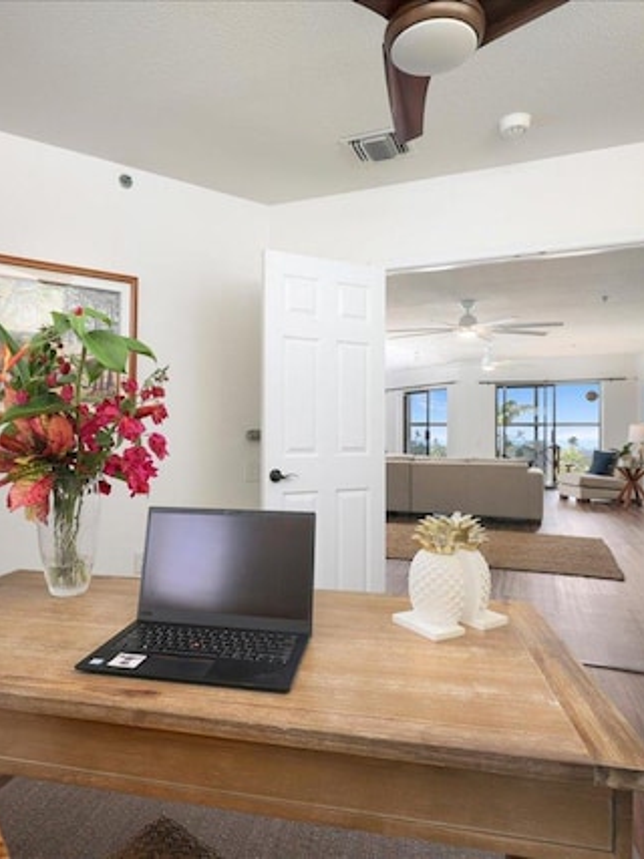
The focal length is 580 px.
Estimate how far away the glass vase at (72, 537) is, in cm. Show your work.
Edge pixels: (85, 490), (72, 597)
True size ≈ 24.7 cm
Size in pixels = √((85 − 72)² + (597 − 490)²) = 108 px
Depth = focal length × true size ÷ size in pixels = 580 × 24.7 ÷ 108 = 132.6 cm
